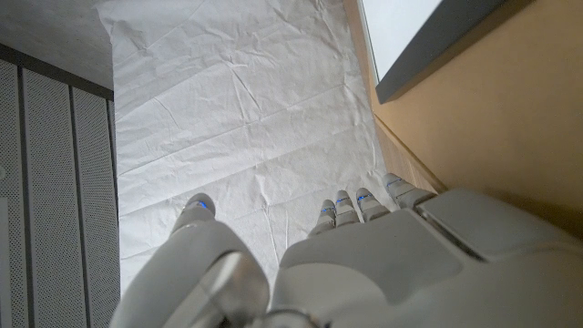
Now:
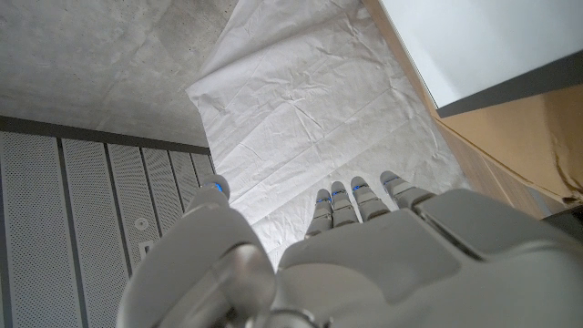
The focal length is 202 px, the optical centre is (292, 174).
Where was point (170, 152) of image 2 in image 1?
[74, 89]
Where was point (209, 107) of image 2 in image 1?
[124, 40]
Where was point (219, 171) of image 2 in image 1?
[119, 127]
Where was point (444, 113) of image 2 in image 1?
[387, 91]
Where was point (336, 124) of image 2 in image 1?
[276, 108]
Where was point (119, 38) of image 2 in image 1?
out of view
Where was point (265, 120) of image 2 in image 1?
[193, 78]
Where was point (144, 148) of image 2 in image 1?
[25, 70]
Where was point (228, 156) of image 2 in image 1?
[135, 110]
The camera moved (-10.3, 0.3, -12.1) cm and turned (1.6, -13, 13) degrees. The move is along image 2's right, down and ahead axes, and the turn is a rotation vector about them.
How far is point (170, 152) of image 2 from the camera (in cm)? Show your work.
Match in image 1: (74, 89)
Lens distortion: small, but non-square pixels can throw off triangulation
Estimated depth ≈ 166.2 cm
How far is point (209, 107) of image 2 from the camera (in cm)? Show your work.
Match in image 1: (124, 40)
Lens distortion: small, but non-square pixels can throw off triangulation
Estimated depth ≈ 101.0 cm
